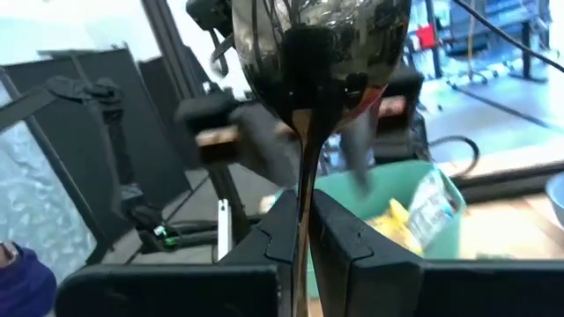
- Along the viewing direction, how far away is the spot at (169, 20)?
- about 540 millimeters
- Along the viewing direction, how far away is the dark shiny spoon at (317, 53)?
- about 83 millimeters
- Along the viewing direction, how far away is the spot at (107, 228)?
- about 2659 millimeters
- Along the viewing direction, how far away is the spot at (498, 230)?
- about 452 millimeters
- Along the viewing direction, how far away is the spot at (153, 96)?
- about 3522 millimeters
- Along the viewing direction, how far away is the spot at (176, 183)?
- about 3523 millimeters
